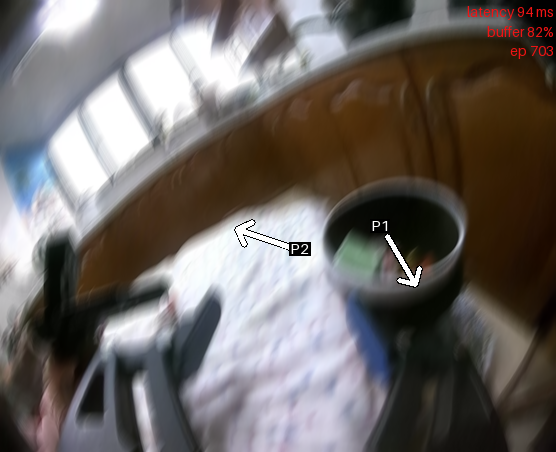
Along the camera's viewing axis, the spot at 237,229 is 66.6 cm out.
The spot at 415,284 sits 18.0 cm from the camera.
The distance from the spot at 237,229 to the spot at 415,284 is 56.3 cm.
